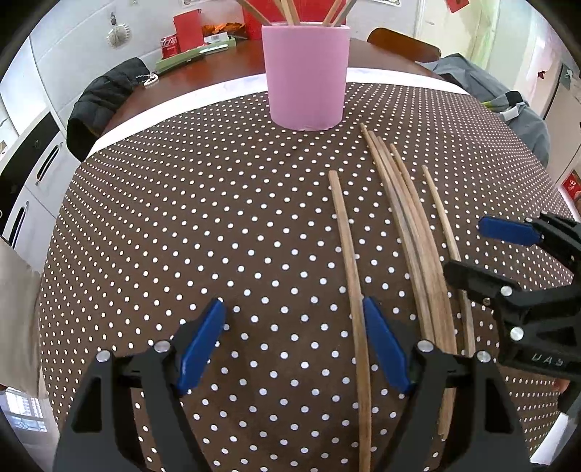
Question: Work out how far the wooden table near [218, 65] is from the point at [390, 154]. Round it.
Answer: Roughly 0.48 m.

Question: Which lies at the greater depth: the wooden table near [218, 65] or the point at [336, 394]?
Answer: The wooden table near [218, 65] is the more distant one.

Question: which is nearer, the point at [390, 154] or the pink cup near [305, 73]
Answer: The pink cup near [305, 73] is closer.

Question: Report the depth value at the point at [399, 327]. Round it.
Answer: It's roughly 0.08 m from the lens.

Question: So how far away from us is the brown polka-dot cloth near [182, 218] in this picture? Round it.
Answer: Roughly 0.16 m from the viewpoint.

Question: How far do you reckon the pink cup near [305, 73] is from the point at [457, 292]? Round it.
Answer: Somewhere around 0.22 m.

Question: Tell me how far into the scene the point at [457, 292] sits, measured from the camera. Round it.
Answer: Its depth is about 0.13 m.

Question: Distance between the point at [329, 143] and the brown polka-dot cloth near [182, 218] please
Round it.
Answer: About 0.15 m, straight-line.

